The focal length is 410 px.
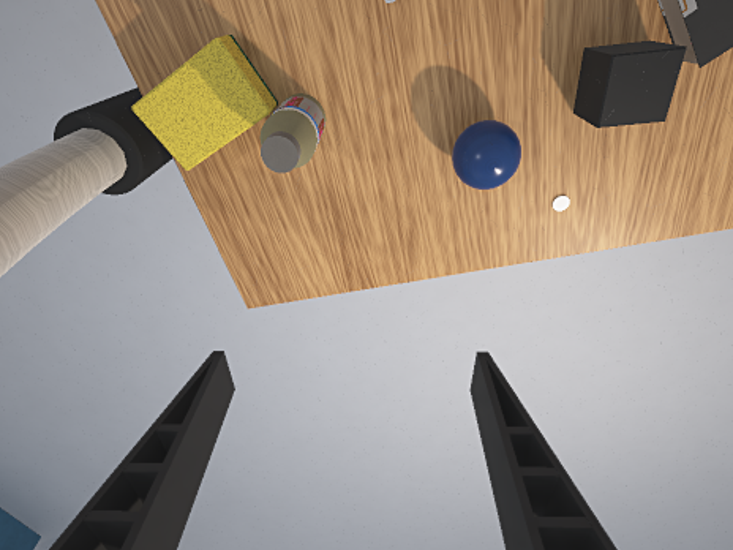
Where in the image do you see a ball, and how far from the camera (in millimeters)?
(487, 154), 377 millimeters

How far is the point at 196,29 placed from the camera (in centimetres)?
38.3

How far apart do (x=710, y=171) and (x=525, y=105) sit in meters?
0.23

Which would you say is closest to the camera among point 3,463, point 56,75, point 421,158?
point 421,158

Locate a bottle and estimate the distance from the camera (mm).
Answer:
[293, 133], 335 mm

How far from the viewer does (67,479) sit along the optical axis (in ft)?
6.97

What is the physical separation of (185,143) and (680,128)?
50.2 centimetres

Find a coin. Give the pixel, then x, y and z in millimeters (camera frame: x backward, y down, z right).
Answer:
[561,203], at (-468, -83, 223)

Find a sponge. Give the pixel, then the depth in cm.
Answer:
[206, 101], 38.1 cm

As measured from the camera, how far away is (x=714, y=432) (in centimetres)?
177.0

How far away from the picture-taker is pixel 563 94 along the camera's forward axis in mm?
405

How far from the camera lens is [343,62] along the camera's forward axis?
395 mm

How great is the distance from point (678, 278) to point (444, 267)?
122.2 cm

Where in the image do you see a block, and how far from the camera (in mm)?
[627,82], 345 mm

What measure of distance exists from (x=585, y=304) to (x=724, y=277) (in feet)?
1.41

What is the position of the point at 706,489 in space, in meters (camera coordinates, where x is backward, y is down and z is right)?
(-2.023, 1.063, 1.694)

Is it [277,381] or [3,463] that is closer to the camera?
[277,381]

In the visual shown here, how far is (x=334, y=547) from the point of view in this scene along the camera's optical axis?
8.159ft

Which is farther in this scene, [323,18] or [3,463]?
[3,463]

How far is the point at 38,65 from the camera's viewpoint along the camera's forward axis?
1027mm

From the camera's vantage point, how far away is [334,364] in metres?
1.59

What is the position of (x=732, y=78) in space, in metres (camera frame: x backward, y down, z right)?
(-0.393, -0.190, 0.353)
